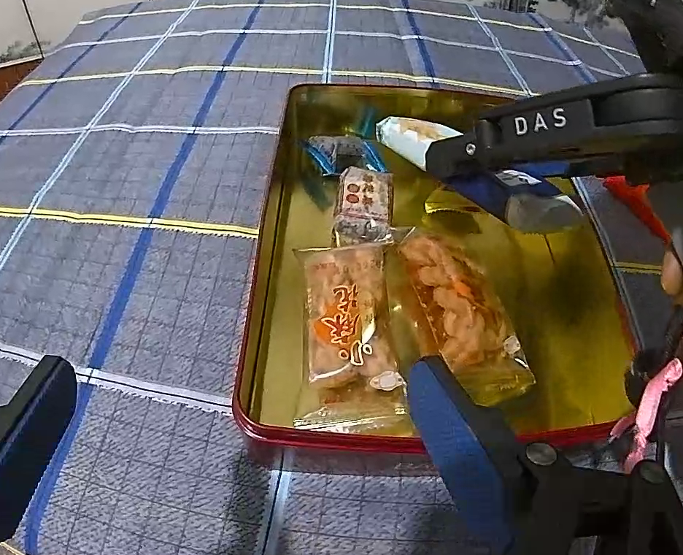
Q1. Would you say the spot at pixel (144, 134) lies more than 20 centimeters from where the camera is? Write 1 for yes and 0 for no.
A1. 1

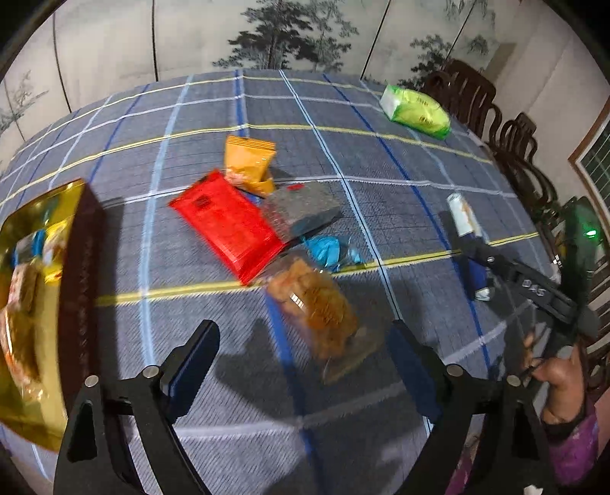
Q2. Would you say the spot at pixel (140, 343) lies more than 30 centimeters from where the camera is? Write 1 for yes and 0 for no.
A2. 0

